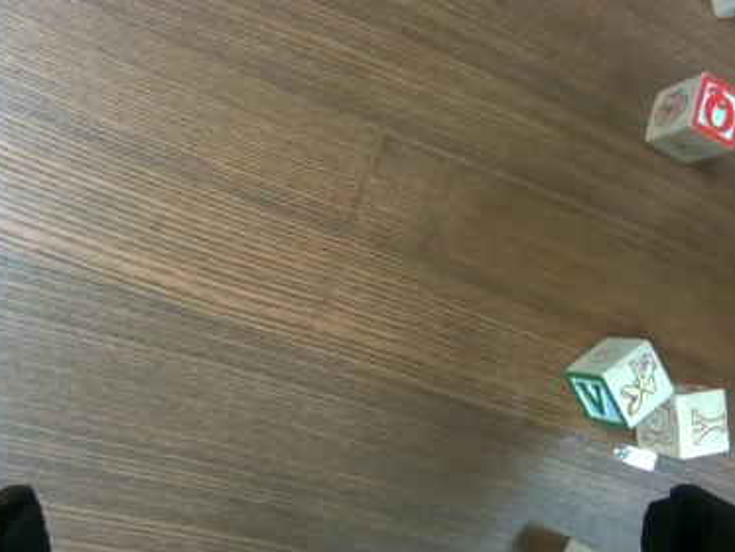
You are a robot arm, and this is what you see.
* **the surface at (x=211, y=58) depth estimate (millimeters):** 266
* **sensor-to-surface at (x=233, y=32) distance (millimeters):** 270
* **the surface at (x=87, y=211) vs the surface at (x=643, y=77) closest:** surface at (x=87, y=211)
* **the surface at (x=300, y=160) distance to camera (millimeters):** 275
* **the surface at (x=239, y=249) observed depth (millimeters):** 265
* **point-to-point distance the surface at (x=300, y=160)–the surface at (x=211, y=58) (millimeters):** 55
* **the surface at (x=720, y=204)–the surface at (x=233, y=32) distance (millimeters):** 267
